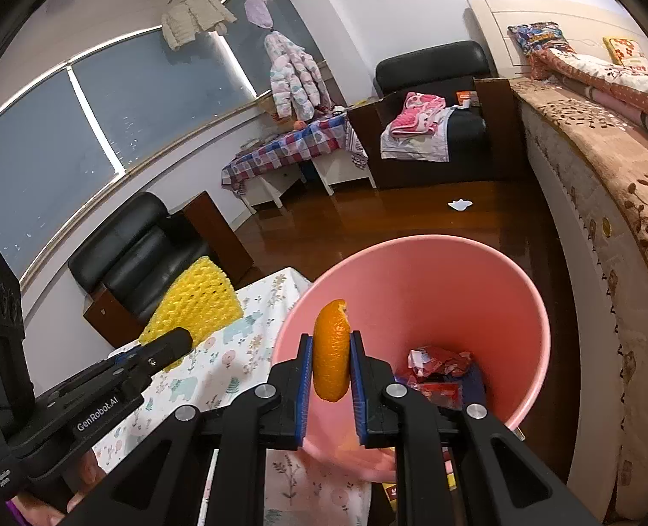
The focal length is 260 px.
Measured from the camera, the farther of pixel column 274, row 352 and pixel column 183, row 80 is pixel column 183, row 80.
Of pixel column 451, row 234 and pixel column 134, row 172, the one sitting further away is pixel column 134, row 172.
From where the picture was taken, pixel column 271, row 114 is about 1.78m away.
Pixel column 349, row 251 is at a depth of 1.24m.
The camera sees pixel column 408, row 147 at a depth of 1.20m.
